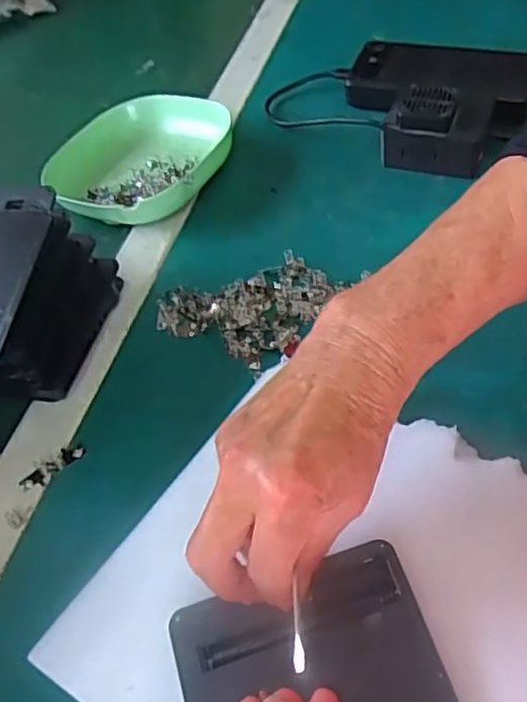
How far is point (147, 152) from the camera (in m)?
0.51
